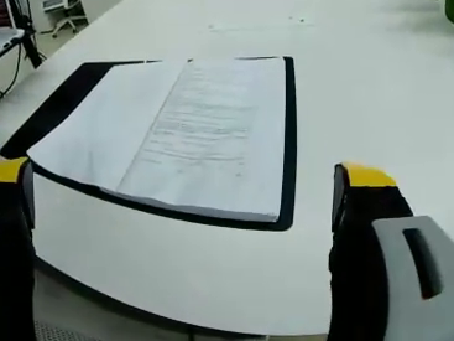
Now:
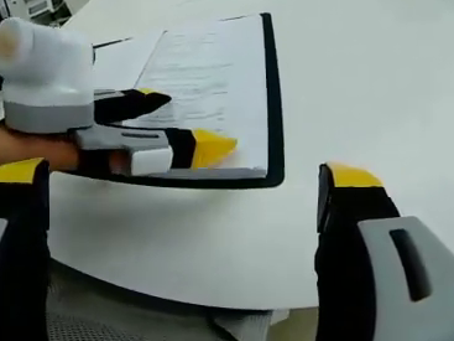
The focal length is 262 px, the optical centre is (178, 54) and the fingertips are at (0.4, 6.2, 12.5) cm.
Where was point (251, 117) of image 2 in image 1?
[269, 165]
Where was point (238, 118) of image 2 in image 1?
[256, 165]
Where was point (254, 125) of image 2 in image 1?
[270, 174]
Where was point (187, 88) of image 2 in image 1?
[209, 127]
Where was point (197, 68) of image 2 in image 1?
[219, 108]
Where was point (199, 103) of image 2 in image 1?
[221, 145]
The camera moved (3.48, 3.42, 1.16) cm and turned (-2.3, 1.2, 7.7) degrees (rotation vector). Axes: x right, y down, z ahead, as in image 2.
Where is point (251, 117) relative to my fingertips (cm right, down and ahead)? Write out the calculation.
Match in image 1: (269, 165)
Lens distortion: too large to triangulate
Depth by eye ~ 25.6 cm
Right of the camera ~ 7.5 cm
Down from the camera ~ 6.4 cm
From the fingertips = (right, down, depth) - fingertips = (7.5, 6.4, 25.6) - (0.4, 6.2, 12.5) = (7.1, 0.2, 13.1) cm
Between the fingers? no
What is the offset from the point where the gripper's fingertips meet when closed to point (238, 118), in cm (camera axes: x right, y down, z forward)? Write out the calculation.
Match in image 1: (256, 165)
Lens distortion: too large to triangulate
Depth by eye ~ 26.2 cm
Right of the camera ~ 6.2 cm
Down from the camera ~ 6.7 cm
From the fingertips = (right, down, depth) - fingertips = (6.2, 6.7, 26.2) - (0.4, 6.2, 12.5) = (5.8, 0.5, 13.7) cm
Between the fingers? no
